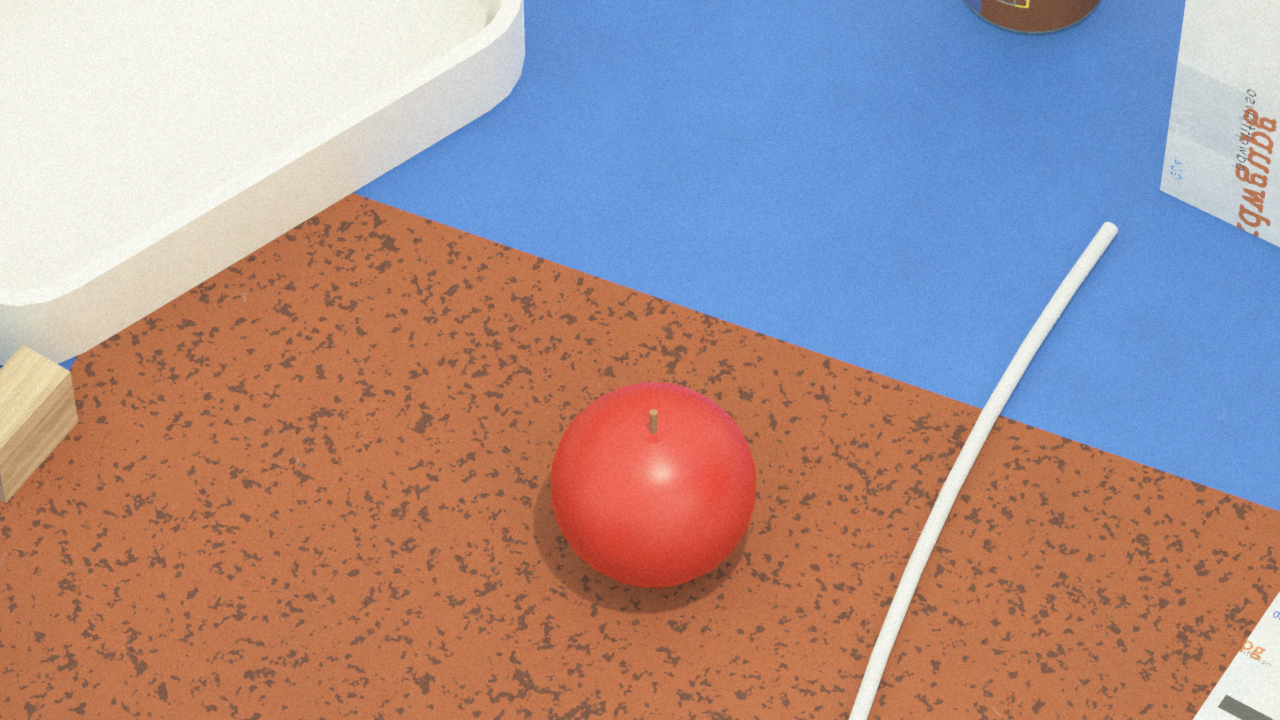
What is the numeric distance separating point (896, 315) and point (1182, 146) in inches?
4.40

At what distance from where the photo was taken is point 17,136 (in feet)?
5.636

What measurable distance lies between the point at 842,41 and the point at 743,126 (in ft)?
0.169

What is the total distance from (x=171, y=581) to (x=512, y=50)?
231 millimetres

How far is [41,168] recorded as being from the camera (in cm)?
171.0

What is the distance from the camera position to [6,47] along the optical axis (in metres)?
1.741

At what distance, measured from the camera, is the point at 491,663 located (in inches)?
62.89

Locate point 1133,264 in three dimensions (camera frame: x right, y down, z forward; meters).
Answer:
(0.166, -0.032, 1.691)

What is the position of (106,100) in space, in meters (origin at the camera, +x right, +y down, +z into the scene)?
(-0.184, -0.089, 1.727)

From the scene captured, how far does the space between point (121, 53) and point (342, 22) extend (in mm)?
77

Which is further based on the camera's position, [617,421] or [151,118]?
[151,118]

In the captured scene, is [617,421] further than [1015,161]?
No

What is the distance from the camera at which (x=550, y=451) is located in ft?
5.397

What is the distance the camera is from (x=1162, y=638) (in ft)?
5.258

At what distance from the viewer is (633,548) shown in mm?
1575

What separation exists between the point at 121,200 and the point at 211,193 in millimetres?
51

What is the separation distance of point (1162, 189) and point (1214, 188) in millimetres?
23

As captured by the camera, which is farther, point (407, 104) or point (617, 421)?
point (407, 104)

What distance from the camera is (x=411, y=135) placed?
170.7cm

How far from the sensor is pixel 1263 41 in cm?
161.9

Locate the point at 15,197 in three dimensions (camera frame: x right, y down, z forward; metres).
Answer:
(-0.212, -0.055, 1.703)
